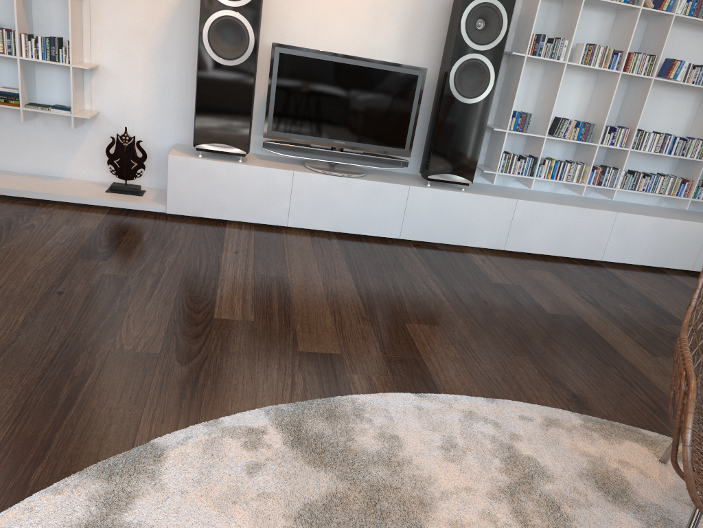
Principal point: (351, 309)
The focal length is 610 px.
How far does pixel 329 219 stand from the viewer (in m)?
3.35

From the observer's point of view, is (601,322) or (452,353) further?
(601,322)

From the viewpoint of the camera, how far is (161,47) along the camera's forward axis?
319 centimetres

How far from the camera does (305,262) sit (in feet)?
9.58

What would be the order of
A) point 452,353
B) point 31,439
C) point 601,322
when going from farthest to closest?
point 601,322, point 452,353, point 31,439

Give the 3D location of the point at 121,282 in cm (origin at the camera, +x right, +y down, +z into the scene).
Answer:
(-90, -10, 237)

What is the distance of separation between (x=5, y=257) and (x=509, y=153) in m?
2.63

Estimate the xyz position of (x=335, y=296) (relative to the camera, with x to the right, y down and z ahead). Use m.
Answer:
(-0.07, -0.06, 2.59)

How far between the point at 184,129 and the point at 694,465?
9.70 ft

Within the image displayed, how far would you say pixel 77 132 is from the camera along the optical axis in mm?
3308

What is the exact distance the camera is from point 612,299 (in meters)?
3.13

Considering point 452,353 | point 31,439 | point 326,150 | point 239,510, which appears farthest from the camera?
point 326,150

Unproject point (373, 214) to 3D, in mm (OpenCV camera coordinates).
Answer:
(124, -530, 3374)

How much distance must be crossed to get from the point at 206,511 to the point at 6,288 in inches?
53.3

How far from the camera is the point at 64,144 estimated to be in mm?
3323

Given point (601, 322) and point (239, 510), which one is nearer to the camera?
point (239, 510)

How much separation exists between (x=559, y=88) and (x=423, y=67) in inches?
30.0

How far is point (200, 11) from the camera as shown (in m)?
2.87

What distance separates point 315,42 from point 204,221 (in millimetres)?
1136

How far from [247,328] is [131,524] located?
1.00 m

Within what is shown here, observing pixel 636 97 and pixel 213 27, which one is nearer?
pixel 213 27

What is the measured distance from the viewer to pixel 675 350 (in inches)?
62.9

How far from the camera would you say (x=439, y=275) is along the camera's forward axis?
3.06 meters
